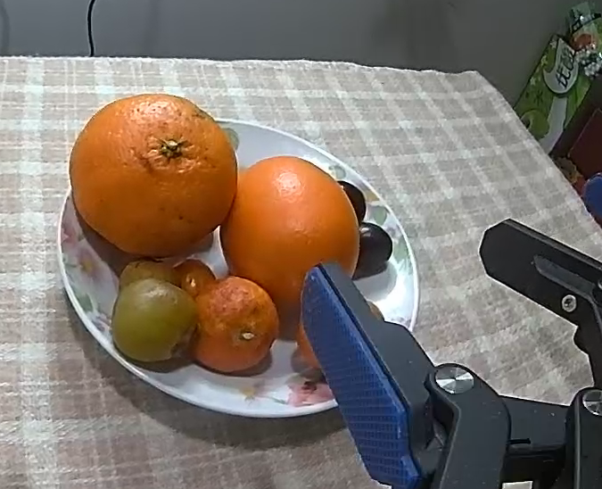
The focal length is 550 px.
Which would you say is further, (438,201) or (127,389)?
(438,201)

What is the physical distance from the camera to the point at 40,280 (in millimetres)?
242

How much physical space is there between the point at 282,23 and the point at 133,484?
0.56m

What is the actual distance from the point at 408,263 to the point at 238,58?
0.44 metres

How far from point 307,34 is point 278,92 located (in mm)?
277

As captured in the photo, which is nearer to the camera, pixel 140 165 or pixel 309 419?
pixel 140 165

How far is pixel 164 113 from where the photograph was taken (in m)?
0.22

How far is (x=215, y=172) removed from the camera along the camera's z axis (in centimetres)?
22.7

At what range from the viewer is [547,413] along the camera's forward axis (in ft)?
0.28

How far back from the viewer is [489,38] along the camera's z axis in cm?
79.5

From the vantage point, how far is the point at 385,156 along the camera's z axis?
1.337 feet

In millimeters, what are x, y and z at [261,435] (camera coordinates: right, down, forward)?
(-13, 85, 235)

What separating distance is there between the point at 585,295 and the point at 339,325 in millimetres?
81

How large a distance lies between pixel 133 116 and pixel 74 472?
0.15m

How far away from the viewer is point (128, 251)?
0.745 feet

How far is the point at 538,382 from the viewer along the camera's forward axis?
0.31 m

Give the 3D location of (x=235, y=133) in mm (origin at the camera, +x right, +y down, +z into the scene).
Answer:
(-38, -65, 317)

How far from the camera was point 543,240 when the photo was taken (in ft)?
0.52

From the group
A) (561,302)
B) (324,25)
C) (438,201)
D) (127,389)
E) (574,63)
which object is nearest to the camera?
(561,302)

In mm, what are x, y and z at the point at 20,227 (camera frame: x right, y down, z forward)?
(-142, -5, 255)

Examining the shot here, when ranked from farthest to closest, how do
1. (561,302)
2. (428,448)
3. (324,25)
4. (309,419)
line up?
(324,25) → (309,419) → (561,302) → (428,448)

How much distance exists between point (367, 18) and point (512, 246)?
1.906 ft

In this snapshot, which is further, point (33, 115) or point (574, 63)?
point (574, 63)
